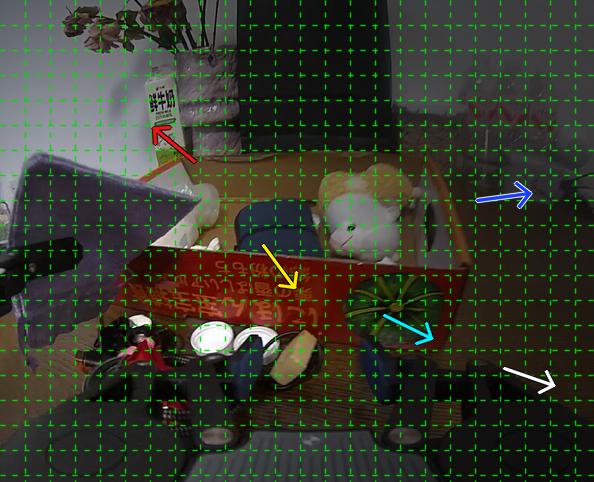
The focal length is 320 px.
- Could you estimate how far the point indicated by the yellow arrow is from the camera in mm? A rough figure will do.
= 187
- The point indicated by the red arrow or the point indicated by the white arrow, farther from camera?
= point indicated by the red arrow
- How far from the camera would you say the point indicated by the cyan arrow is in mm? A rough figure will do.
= 183
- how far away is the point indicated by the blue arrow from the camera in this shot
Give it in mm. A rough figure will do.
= 406
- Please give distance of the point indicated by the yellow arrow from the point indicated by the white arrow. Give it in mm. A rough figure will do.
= 192
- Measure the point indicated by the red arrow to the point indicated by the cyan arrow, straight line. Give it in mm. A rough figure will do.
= 644
